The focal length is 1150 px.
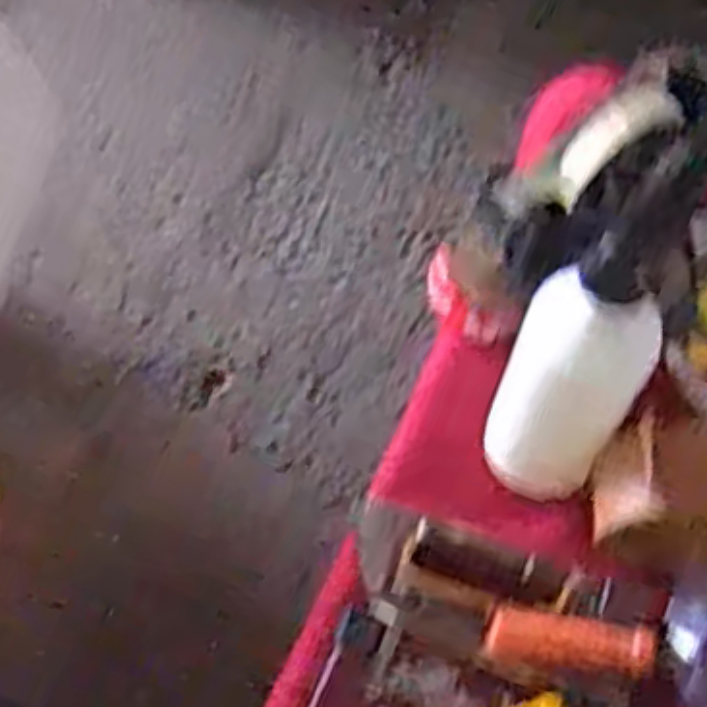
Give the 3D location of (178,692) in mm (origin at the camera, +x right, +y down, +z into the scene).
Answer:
(-106, 205, 682)

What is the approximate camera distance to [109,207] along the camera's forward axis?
1706 millimetres

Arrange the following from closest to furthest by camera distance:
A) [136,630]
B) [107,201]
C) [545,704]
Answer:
[545,704]
[136,630]
[107,201]

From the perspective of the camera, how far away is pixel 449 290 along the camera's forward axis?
0.73 metres

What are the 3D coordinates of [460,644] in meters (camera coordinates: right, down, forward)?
(0.059, 0.160, 0.623)

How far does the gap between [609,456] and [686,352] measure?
0.12 metres

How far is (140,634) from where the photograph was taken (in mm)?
693

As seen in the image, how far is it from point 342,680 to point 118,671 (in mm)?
158

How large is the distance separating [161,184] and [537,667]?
1.26 m

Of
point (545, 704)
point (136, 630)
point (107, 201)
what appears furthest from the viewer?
point (107, 201)

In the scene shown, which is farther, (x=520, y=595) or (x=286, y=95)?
(x=286, y=95)

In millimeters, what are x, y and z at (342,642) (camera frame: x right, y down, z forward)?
(-6, 159, 623)

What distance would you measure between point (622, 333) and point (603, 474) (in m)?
0.09

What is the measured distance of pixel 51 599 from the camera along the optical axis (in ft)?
2.28

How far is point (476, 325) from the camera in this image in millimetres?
737

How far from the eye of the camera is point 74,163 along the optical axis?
66.49 inches

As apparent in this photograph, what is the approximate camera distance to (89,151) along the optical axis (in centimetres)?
174.3

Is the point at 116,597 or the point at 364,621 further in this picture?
the point at 116,597

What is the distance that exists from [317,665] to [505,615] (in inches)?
4.22

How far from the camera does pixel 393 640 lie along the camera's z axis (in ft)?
2.04

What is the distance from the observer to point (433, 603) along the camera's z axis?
0.63m

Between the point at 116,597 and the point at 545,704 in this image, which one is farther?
the point at 116,597
